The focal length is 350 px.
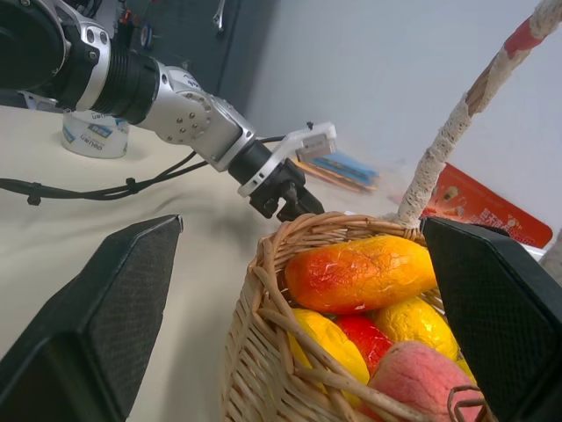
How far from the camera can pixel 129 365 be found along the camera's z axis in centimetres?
6.5

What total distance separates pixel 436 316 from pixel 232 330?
6.19 inches

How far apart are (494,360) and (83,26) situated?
281 millimetres

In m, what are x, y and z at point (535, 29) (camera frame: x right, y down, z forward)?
(0.138, -0.096, 0.187)

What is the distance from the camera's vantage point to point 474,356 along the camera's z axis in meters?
0.07

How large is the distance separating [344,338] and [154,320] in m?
0.17

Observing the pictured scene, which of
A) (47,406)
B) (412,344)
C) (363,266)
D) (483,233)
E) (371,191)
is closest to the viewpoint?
(47,406)

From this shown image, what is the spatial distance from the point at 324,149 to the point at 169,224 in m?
0.29

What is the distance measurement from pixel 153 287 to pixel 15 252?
260 millimetres

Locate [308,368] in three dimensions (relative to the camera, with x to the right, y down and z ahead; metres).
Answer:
(0.012, 0.063, 0.135)

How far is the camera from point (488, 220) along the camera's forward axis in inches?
27.60

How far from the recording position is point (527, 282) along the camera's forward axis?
6.1 centimetres

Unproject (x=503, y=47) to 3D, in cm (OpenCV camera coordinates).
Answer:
(13.6, -9.7, 20.9)

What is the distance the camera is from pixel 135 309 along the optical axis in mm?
68

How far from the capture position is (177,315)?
0.26 m

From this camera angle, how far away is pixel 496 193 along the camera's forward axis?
2.290ft

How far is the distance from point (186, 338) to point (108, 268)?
20.4cm

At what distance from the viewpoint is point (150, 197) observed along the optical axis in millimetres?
407

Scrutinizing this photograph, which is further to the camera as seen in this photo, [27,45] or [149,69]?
[149,69]

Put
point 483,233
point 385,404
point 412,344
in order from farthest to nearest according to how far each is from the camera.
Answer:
point 412,344
point 385,404
point 483,233

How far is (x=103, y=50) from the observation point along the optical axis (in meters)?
0.24

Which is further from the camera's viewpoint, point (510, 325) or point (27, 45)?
point (27, 45)

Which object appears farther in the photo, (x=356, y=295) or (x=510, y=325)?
(x=356, y=295)
